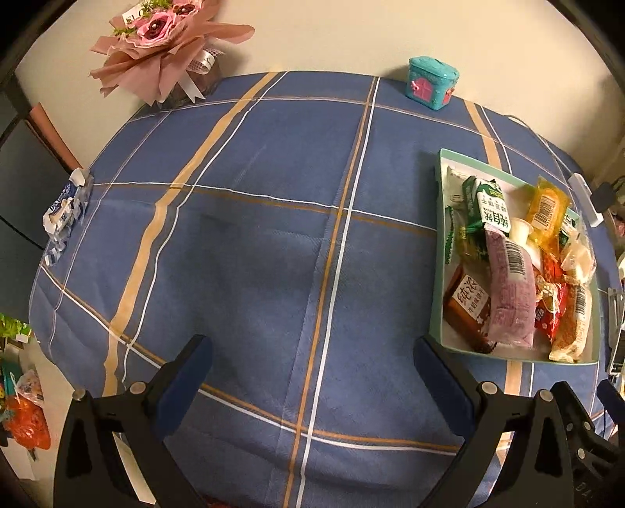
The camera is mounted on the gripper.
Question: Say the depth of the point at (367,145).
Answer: 277 millimeters

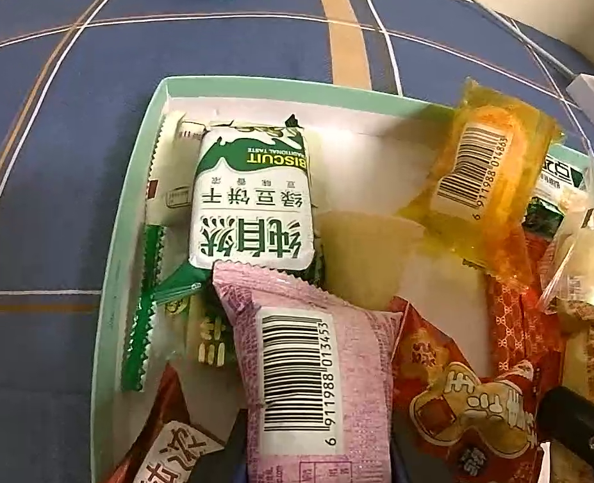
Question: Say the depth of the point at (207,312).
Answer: 130 millimeters

